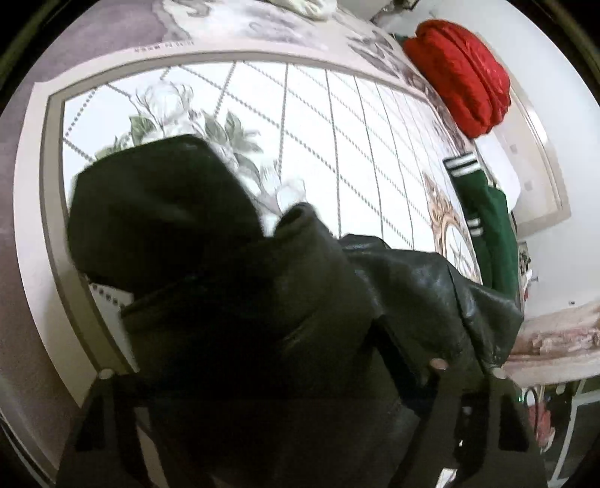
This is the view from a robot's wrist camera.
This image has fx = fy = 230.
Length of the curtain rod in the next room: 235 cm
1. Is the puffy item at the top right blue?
No, it's red.
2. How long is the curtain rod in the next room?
The curtain rod in the next room is 235 cm long.
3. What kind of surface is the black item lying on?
It is lying on a pale surface printed with flowers and a diamond lattice pattern.
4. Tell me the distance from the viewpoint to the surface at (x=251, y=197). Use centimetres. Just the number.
15.0
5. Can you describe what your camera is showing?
A black, leather-like item fills the foreground over a pale surface printed with flowers and a diamond lattice, with a puffy red item and a green fabric item with white stripes further back.
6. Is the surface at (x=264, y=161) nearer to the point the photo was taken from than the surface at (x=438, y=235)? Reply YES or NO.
YES
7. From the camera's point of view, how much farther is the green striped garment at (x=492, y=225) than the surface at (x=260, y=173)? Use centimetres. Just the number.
19.3
